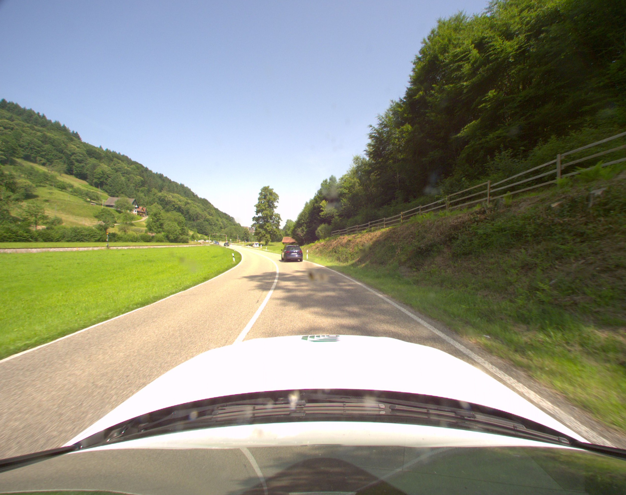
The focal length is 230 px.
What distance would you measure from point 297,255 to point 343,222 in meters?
22.1

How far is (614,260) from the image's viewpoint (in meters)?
4.04

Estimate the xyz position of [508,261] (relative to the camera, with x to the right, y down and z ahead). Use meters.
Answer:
(5.03, 0.41, 6.16)

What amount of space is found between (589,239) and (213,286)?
437 inches

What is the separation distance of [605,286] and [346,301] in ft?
15.6

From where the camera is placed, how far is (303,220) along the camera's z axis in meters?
56.2

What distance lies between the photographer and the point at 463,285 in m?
6.92

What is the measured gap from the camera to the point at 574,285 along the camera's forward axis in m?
4.30

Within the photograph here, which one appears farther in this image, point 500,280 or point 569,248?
point 500,280

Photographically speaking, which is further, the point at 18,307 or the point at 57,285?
the point at 57,285

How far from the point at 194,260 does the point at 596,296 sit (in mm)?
40345

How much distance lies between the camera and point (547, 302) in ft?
14.0

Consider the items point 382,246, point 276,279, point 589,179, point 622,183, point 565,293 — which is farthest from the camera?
point 382,246

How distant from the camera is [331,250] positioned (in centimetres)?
2802

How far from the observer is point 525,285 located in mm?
5202

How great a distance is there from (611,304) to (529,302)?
0.97 meters

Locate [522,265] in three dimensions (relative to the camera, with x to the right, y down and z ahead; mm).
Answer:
(5016, 462, 5738)

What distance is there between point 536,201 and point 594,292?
15.4 feet

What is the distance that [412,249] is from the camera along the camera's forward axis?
11680 millimetres

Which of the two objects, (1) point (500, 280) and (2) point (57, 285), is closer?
(1) point (500, 280)

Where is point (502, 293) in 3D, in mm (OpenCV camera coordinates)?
(4434, 1109, 5617)

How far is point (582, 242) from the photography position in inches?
191

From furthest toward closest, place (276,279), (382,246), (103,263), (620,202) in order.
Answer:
(103,263), (382,246), (276,279), (620,202)
